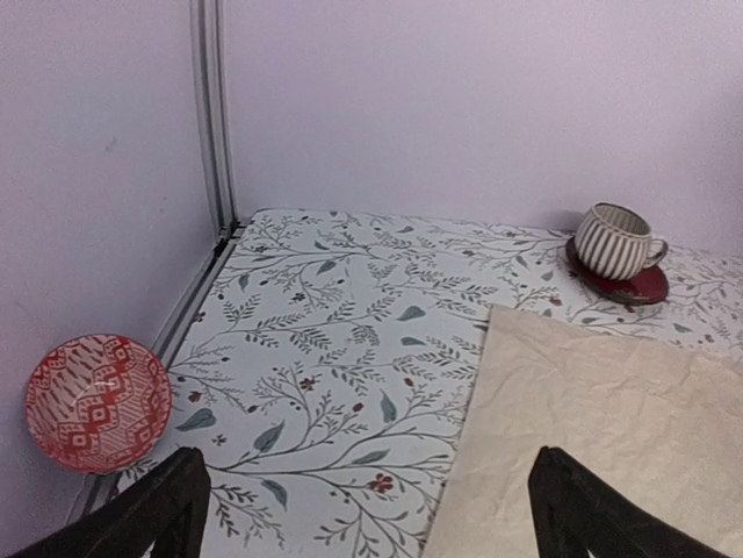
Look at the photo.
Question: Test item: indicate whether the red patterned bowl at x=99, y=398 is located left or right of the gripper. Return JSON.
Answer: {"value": "left"}

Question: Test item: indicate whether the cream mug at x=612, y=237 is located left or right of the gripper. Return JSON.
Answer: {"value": "right"}

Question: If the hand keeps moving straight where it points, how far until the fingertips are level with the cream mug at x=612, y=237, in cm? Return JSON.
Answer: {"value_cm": 32}

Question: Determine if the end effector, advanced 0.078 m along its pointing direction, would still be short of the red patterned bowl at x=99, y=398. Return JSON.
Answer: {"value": true}

